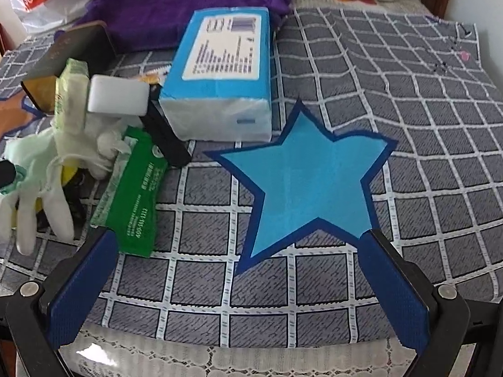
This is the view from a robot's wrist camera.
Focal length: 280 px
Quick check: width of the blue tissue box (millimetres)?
86
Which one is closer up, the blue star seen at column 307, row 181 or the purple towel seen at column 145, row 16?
blue star
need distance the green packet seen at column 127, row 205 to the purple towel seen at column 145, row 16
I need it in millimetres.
368
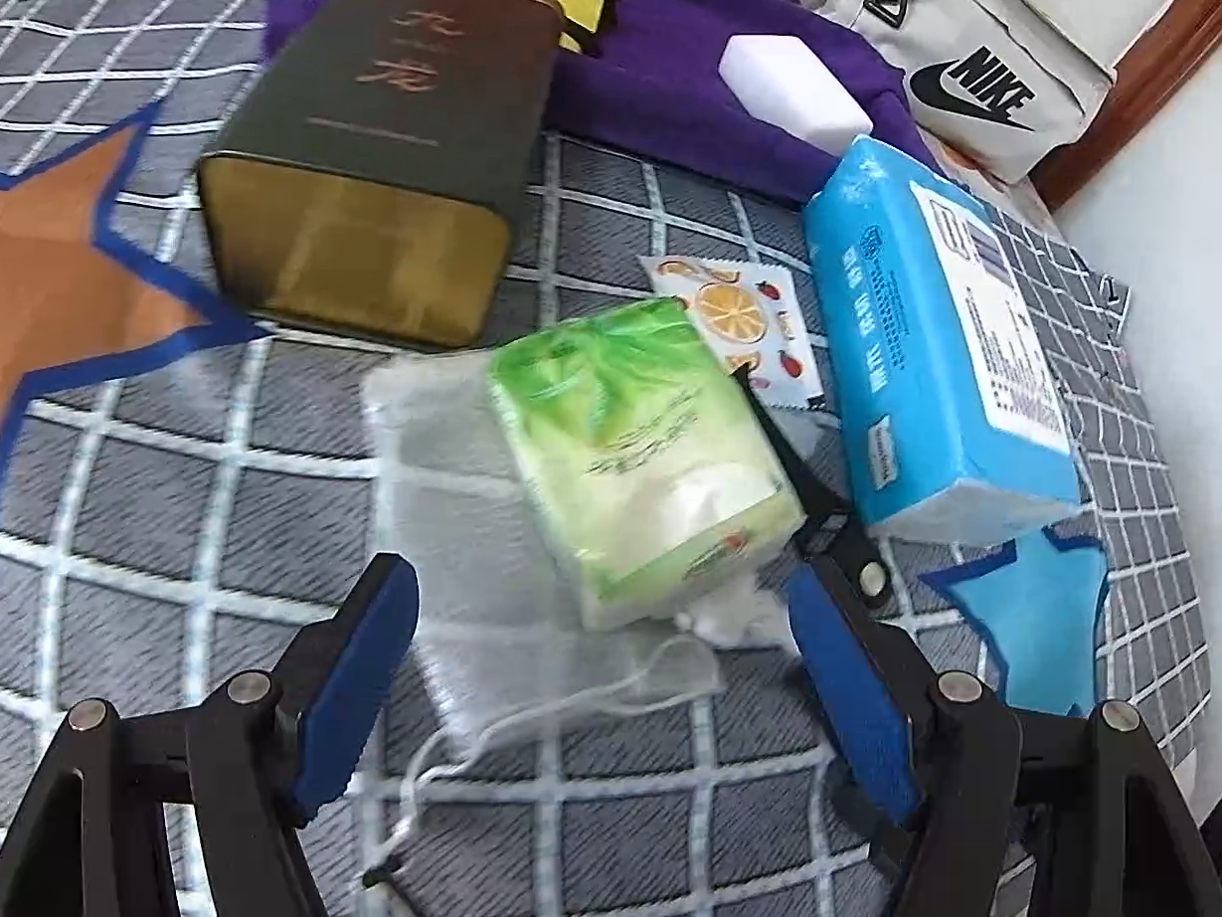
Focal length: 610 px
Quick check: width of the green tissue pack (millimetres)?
58
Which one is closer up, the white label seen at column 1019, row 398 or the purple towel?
white label
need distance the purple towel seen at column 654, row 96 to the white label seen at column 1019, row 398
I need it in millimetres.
179
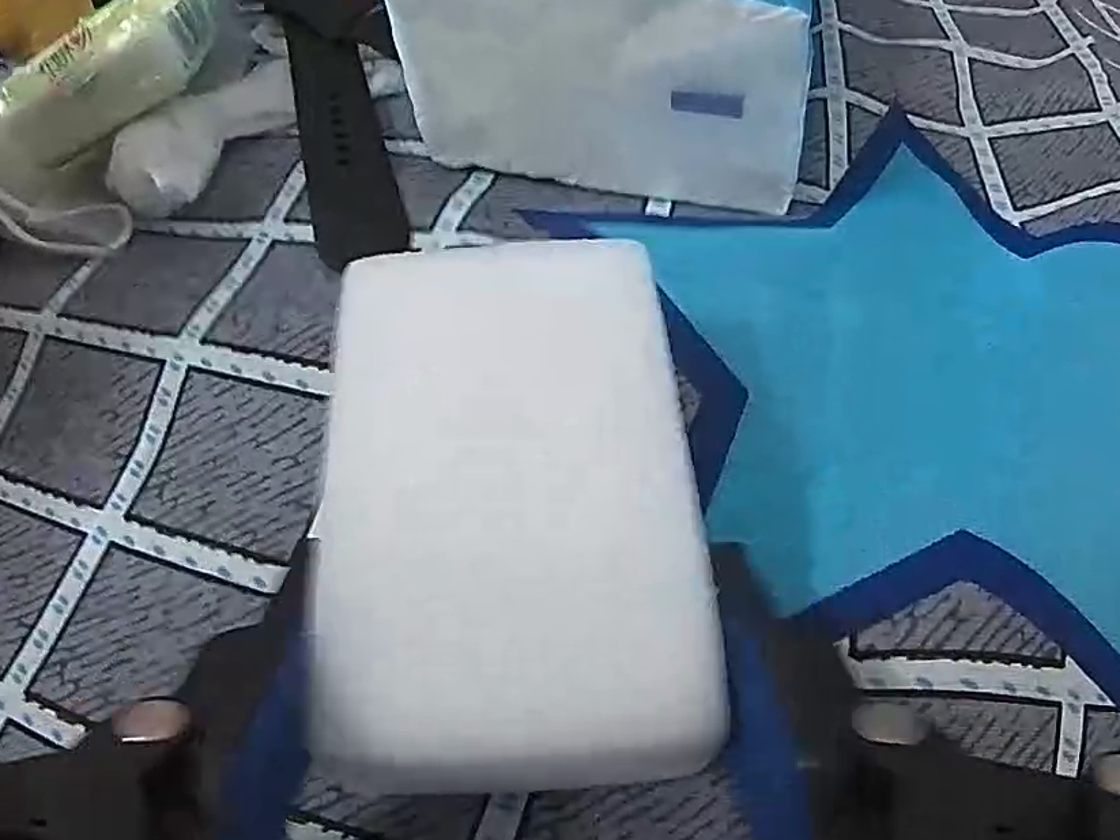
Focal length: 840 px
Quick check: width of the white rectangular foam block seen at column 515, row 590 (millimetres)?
49
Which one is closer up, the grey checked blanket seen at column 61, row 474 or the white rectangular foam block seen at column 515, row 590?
white rectangular foam block
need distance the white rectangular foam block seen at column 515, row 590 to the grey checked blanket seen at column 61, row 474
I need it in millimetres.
104
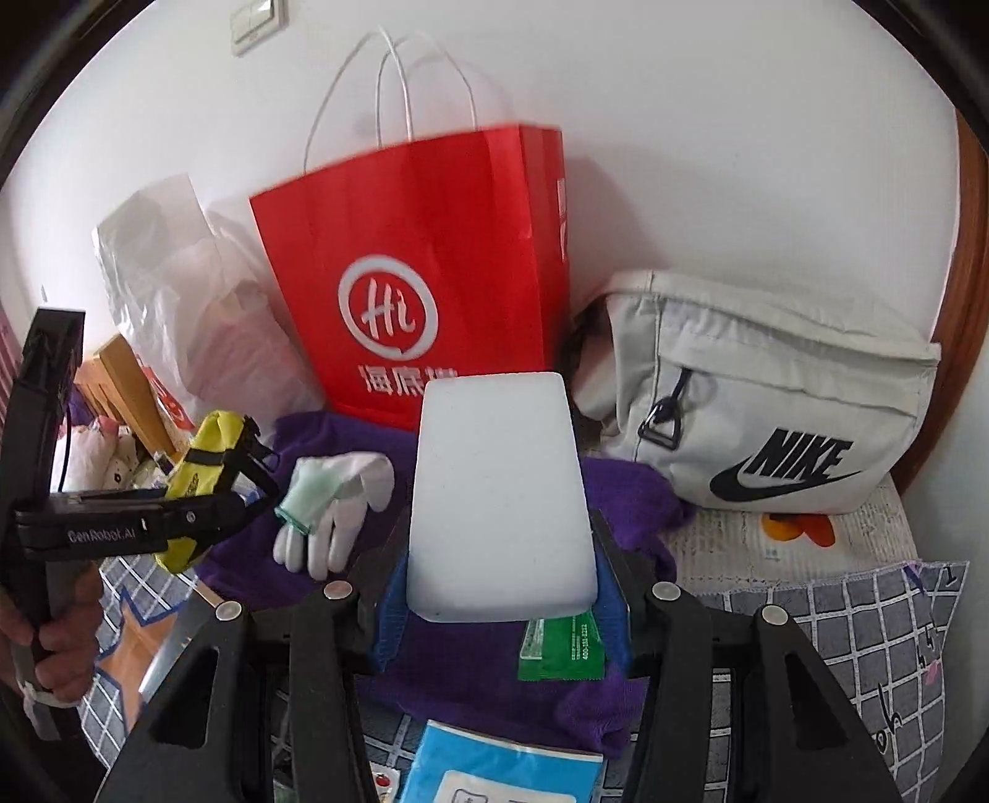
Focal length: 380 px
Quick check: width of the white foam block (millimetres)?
52
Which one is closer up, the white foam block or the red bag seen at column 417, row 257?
white foam block
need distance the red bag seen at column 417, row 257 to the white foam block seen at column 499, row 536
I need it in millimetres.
196
